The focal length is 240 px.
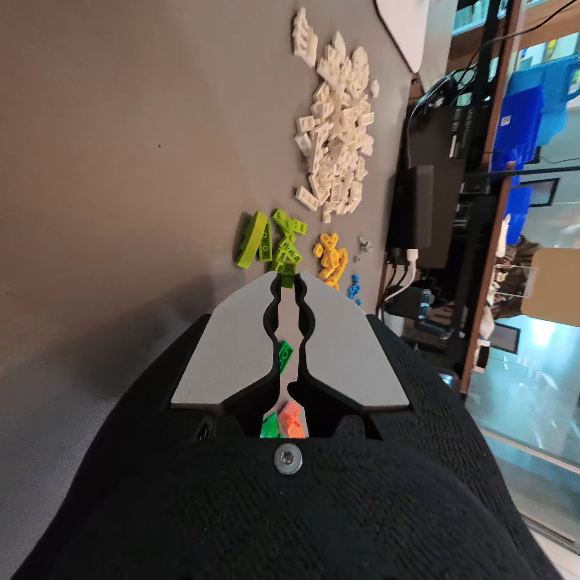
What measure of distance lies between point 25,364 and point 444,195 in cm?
49.3

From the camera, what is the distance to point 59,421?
0.292ft

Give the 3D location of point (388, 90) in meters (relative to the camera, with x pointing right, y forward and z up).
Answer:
(0.104, 0.259, 0.212)

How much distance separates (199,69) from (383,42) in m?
0.230

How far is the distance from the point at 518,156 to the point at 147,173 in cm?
184.1

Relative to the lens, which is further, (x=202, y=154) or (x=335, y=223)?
(x=335, y=223)

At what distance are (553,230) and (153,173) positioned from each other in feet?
12.948

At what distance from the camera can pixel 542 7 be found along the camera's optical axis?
165.1cm

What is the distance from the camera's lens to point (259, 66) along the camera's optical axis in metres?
0.130

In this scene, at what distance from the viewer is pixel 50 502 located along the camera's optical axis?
3.59 inches

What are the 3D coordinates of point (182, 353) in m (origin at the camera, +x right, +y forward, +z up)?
(-0.035, 0.079, -0.021)

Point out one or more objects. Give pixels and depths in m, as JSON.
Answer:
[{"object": "small lime green brick", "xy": [288, 279], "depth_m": 0.136}]

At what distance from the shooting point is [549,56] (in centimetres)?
202.6

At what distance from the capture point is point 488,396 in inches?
122.14

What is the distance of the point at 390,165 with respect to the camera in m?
0.303

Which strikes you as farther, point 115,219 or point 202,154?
point 202,154

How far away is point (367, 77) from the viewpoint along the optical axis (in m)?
0.212
